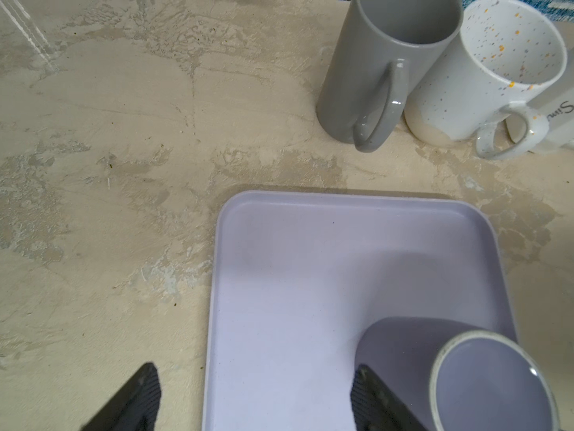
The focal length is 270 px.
When the wrist drifts left in the image from above the grey ceramic mug seen at (384, 42), is it going toward or away from the speckled white mug seen at (505, 56)?
Options: toward | away from
Answer: away from
If a tool sits on the left side of the speckled white mug seen at (505, 56) in the camera's view and pushes it sideways, will the speckled white mug seen at (505, 56) move away from the gripper?
Options: yes | no
Answer: yes
